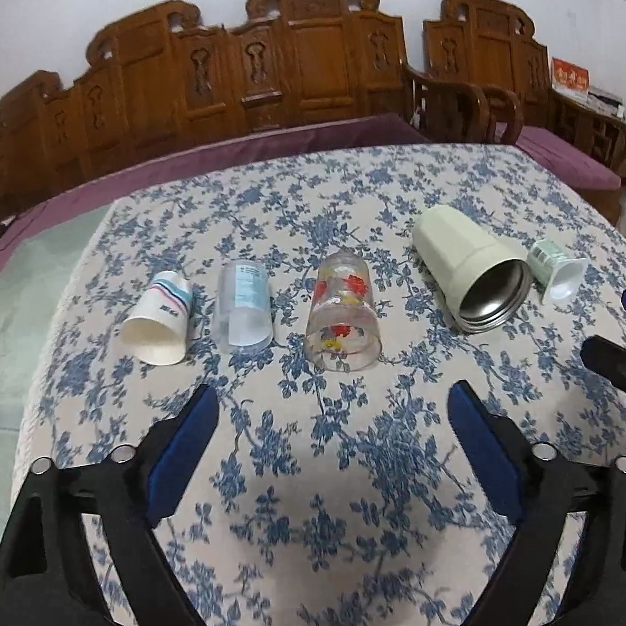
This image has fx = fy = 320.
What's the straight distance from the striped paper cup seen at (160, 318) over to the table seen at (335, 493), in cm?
roughly 22 cm
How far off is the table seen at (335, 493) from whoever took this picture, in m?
Maybe 0.22 m.
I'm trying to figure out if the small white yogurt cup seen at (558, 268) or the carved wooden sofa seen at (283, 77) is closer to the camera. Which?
I'd say the small white yogurt cup.
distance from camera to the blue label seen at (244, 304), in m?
Its depth is about 0.28 m.
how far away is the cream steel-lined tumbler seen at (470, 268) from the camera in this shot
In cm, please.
Close to 27 cm.
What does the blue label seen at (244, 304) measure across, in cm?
Maybe 3 cm.
